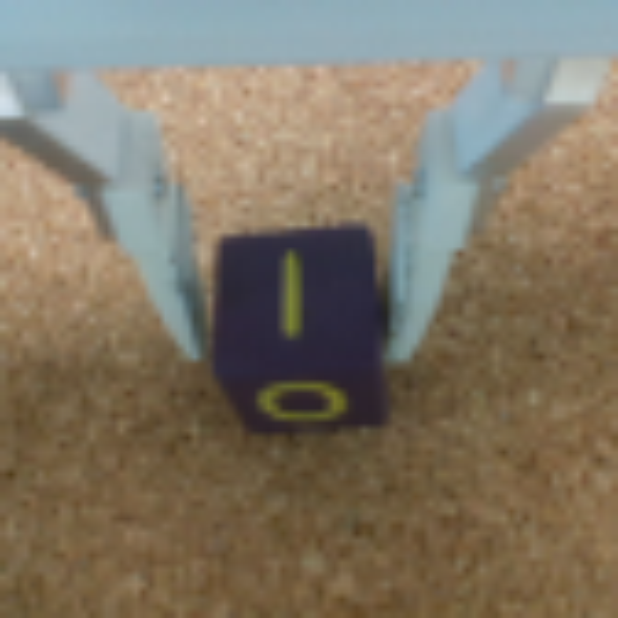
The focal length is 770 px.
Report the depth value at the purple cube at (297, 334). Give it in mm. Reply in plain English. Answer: Approximately 163 mm.
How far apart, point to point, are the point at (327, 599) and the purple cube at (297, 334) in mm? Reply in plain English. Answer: Looks like 57 mm.
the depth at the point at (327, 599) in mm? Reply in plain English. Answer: Roughly 167 mm.
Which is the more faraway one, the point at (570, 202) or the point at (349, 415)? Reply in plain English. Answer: Farther: the point at (570, 202)
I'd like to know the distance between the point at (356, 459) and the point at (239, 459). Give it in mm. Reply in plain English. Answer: That's roughly 28 mm.
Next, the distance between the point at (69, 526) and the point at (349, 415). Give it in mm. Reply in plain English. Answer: About 70 mm, straight-line.
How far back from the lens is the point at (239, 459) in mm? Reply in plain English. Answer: Looks like 184 mm.
